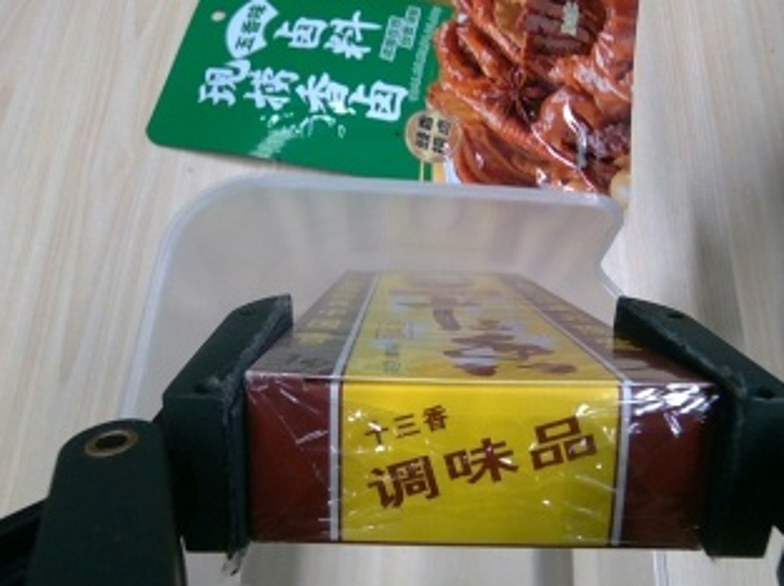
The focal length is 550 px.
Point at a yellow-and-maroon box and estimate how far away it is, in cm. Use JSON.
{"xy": [462, 421], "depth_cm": 6.8}
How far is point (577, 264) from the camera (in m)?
0.179
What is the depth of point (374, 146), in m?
0.251
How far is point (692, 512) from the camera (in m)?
0.072
